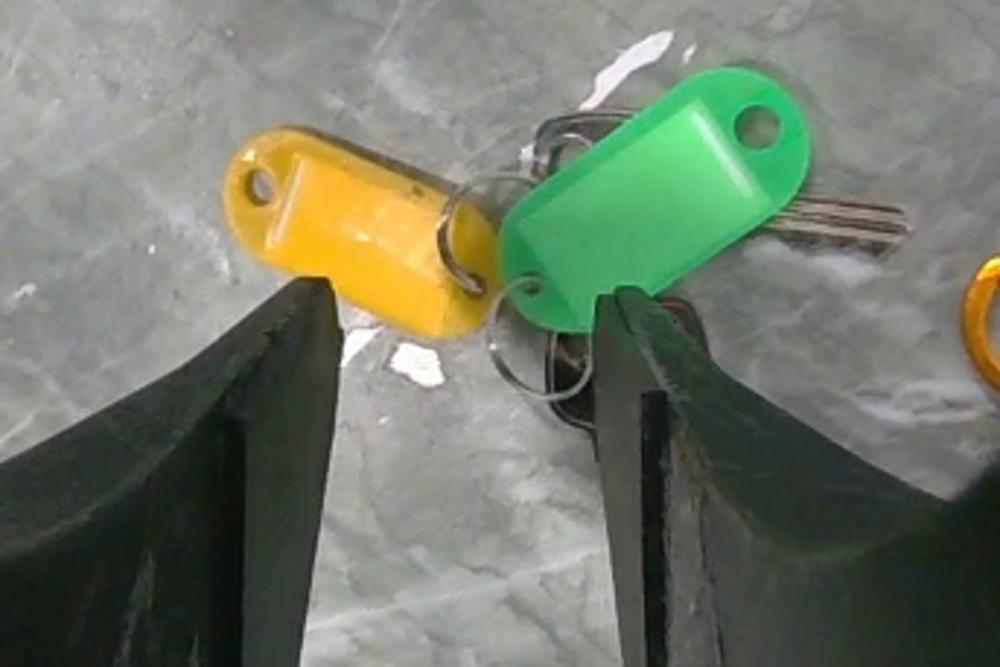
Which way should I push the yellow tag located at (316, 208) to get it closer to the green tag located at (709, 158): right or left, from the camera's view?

right

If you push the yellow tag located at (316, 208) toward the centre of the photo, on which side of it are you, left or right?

left

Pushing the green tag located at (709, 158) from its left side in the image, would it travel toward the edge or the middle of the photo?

the edge

